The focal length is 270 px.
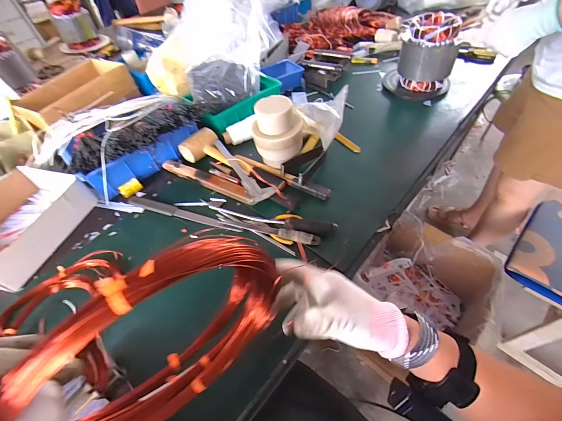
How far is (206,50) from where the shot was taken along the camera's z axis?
77.9 centimetres

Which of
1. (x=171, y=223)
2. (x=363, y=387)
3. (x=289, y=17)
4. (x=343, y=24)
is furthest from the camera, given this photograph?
(x=289, y=17)

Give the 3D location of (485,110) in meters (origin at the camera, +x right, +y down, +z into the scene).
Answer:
(1.233, -0.601, 1.602)

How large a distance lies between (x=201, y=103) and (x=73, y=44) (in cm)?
111.1

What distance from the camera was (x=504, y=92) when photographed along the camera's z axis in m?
1.50

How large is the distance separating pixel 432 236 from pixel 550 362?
757 millimetres

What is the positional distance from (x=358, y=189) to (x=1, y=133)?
92.4 centimetres

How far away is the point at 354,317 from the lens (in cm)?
26.0

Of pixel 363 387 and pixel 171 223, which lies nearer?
pixel 171 223

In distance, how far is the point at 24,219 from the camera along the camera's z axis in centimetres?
64.0

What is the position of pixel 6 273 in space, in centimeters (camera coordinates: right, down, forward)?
(-49.3, 11.5, 50.7)

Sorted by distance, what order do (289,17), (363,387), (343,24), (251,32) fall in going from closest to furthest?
1. (251,32)
2. (363,387)
3. (343,24)
4. (289,17)

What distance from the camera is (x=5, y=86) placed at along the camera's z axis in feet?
3.22

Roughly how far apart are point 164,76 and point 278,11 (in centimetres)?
74.7

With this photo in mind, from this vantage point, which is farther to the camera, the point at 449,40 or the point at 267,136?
the point at 449,40

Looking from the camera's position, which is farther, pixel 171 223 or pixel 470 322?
pixel 470 322

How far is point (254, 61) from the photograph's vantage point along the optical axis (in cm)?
73.1

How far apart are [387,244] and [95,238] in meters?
0.95

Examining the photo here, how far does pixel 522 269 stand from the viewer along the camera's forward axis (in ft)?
2.54

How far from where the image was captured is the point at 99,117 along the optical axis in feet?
2.19

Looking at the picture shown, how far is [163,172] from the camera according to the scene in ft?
2.33

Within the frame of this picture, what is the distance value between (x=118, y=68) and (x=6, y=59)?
53.9 centimetres

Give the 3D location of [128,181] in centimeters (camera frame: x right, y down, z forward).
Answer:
(-36.0, -6.8, 66.0)
